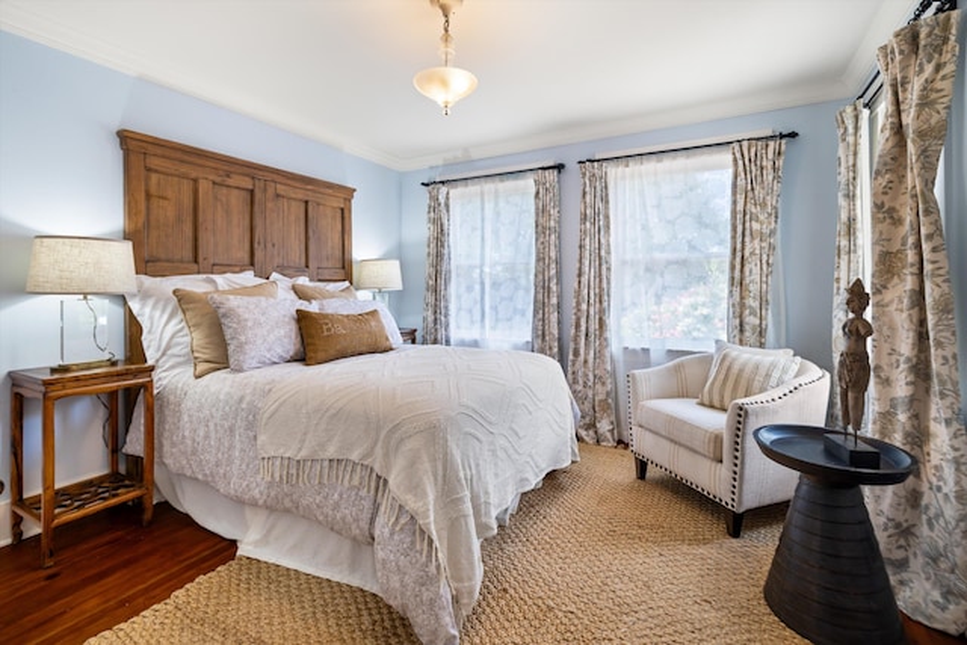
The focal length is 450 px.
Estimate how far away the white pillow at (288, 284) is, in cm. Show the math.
Edges: (269, 275), (309, 281)
Physical span ~ 28.3 cm
Span in the image = sqrt((309 - 269)**2 + (281 - 275)**2) = 40 px
Distance from the camera = focal length * physical span / span in the image = 450 * 28.3 / 40 = 318.4 cm
